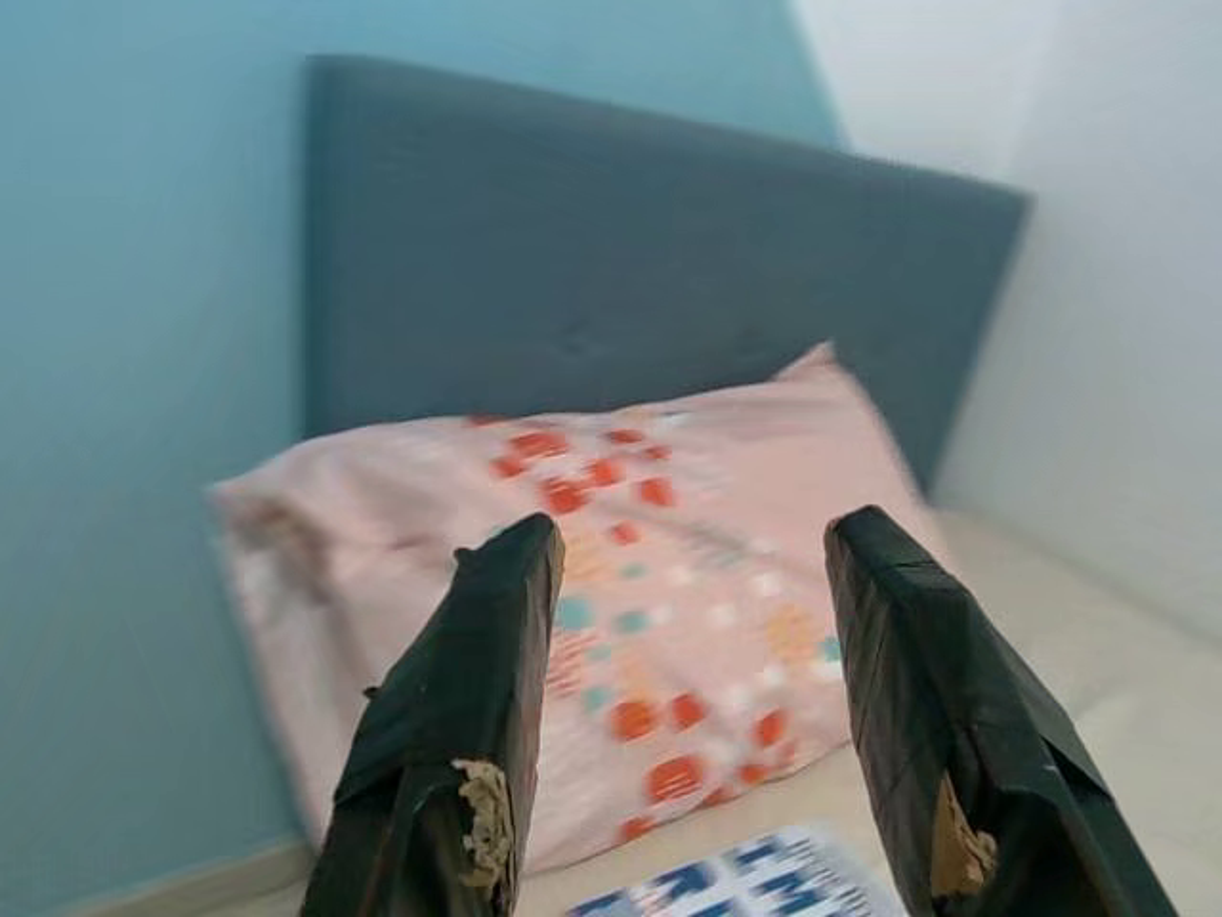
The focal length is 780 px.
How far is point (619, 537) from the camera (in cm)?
58.2
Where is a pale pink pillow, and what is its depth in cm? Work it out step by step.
Location: (694, 677)
Endpoints: (560, 415), (635, 834)
Apparent size = √((635 − 560)² + (834 − 415)²) = 426 px
Actual size ≈ 33.0 cm
Distance from the camera = focal length × actual size ÷ apparent size = 780 × 33.0 ÷ 426 = 60.4 cm
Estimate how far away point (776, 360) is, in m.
0.852
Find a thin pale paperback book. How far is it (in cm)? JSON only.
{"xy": [795, 870], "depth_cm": 51.2}
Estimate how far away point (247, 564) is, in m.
0.595
